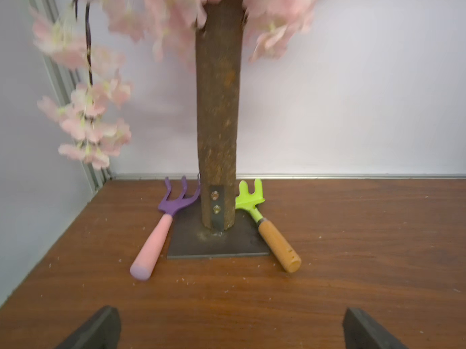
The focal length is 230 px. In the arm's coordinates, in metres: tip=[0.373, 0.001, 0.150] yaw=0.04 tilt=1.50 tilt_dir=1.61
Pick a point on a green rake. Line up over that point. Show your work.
Green rake: pixel (268, 231)
Where the gripper would land: below the picture
Offset right in the picture ≈ 0.050 m
Offset up in the picture ≈ 0.172 m
Picture right, in the arm's axes = (cos(yaw), sin(yaw)) = (cos(0.04), sin(0.04)) = (0.999, 0.040)
Picture up, in the arm's axes = (-sin(yaw), cos(yaw)) = (-0.040, 0.999)
Move = offset right × picture right + offset up × picture up = 0.050 × (0.999, 0.040) + 0.172 × (-0.040, 0.999) = (0.043, 0.174) m
Target = tip + move = (0.373, 0.001) + (0.043, 0.174) = (0.416, 0.175) m
Length of the move = √(0.043² + 0.174²) = 0.179 m
Lined up to begin with (within 0.02 m)? 0.179 ≥ 0.02, so no
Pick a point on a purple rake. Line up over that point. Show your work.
Purple rake: pixel (162, 227)
Where the gripper would land: below the picture
Offset right in the picture ≈ -0.102 m
Offset up in the picture ≈ 0.192 m
Picture right, in the arm's axes = (cos(yaw), sin(yaw)) = (cos(0.04), sin(0.04)) = (0.999, 0.040)
Picture up, in the arm's axes = (-sin(yaw), cos(yaw)) = (-0.040, 0.999)
Move = offset right × picture right + offset up × picture up = -0.102 × (0.999, 0.040) + 0.192 × (-0.040, 0.999) = (-0.110, 0.188) m
Target = tip + move = (0.373, 0.001) + (-0.110, 0.188) = (0.263, 0.189) m
Length of the move = √((-0.110)² + 0.188²) = 0.218 m
Lined up to begin with (within 0.02 m)? 0.218 ≥ 0.02, so no
